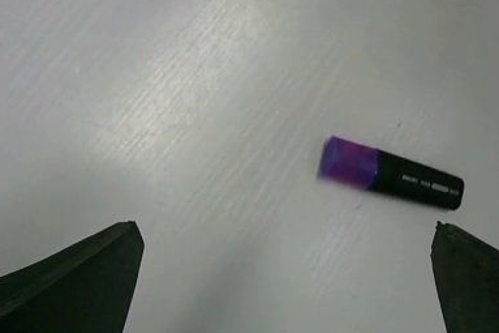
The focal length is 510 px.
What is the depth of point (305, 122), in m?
0.32
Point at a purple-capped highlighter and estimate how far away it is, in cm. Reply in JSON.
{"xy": [365, 167], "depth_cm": 32.0}
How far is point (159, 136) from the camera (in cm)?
28.9
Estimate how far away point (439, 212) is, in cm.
35.8
